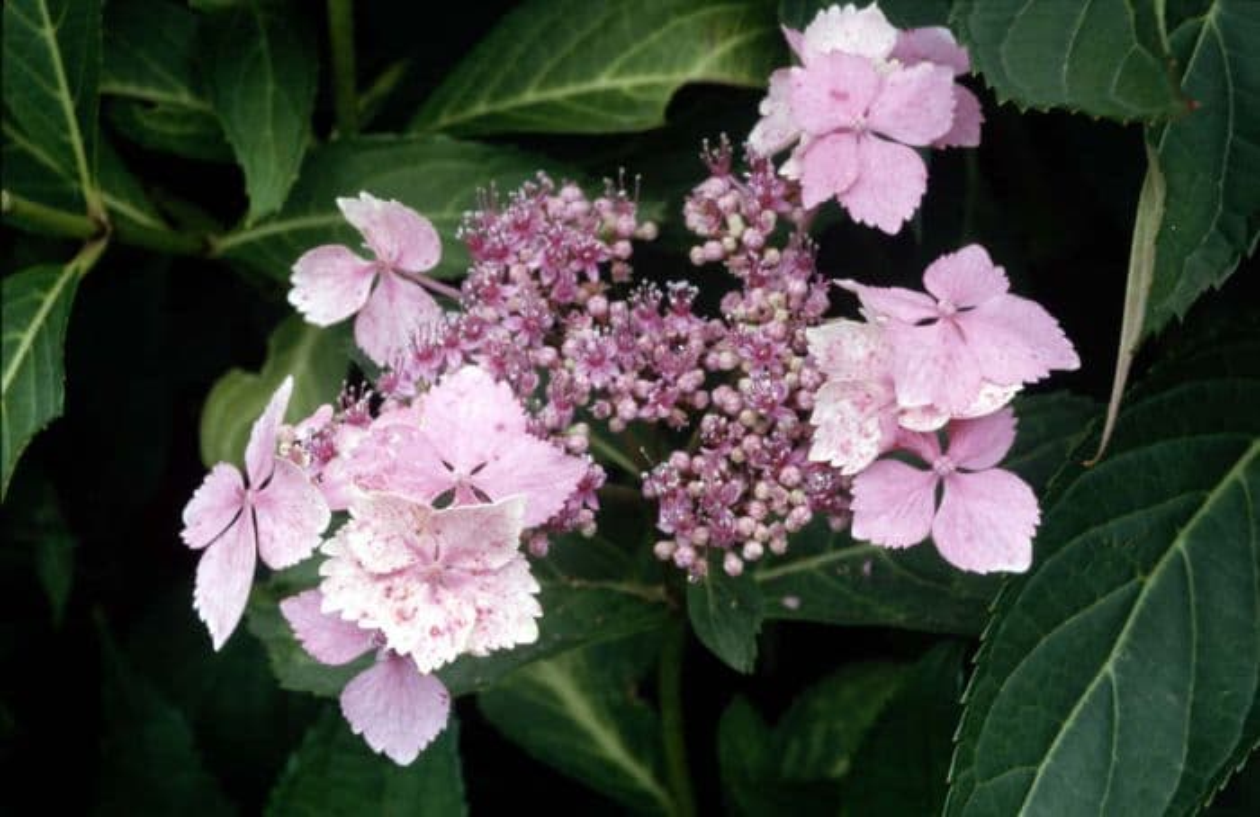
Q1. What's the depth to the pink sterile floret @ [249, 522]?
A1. about 0.345 meters

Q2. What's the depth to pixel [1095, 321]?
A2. about 0.440 meters

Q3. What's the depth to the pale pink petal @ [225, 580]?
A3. about 0.343 meters

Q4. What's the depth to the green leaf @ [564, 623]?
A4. about 0.393 meters

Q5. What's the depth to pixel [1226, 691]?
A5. about 0.343 meters

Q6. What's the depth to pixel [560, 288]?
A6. about 0.366 meters

